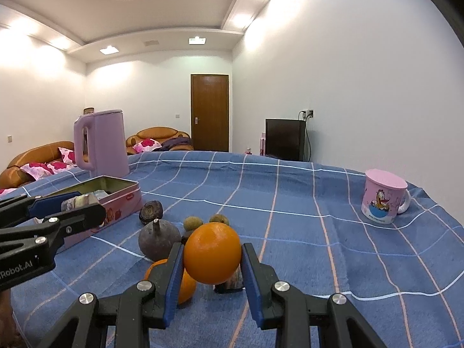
### From which side should air be blown at the tall lilac plastic kettle to move it toward the photo's middle, left or right? Answer in JSON.
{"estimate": "left"}

### In a frame centered on the tall lilac plastic kettle with image x pointing right, is the x coordinate of the large round orange seen at (x=212, y=247) negative or positive? Answer in JSON.
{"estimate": "positive"}

### If a radar at the camera scanned the scene, which of the large round orange seen at (x=212, y=247) or the dark wrinkled fruit seen at (x=150, y=211) would give the longer echo delay? Answer in JSON.
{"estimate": "the dark wrinkled fruit"}

